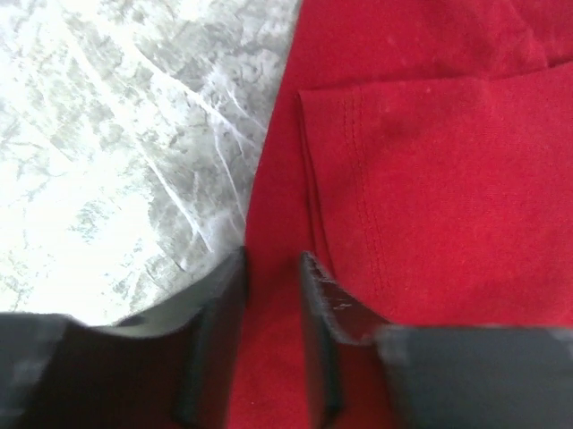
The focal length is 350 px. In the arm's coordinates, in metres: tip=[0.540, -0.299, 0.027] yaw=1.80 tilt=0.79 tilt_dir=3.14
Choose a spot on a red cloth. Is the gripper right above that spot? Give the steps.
Red cloth: pixel (414, 165)
Where the gripper would land: (271, 258)
Error right in the image ≈ 0.064 m
Error up in the image ≈ 0.040 m
Image right, in the arm's axes = (cos(yaw), sin(yaw)) = (cos(1.80), sin(1.80)) = (-0.227, 0.974)
Image up, in the arm's axes = (-sin(yaw), cos(yaw)) = (-0.974, -0.227)
Move = error right · image right + error up · image up = 0.064 · (-0.227, 0.974) + 0.040 · (-0.974, -0.227) = (-0.053, 0.053) m
Target = tip + move = (0.540, -0.299) + (-0.053, 0.053) = (0.487, -0.246) m
Distance to move = √((-0.053)² + 0.053²) = 0.075 m
Lined up (within 0.02 m)? 0.075 ≥ 0.02, so no
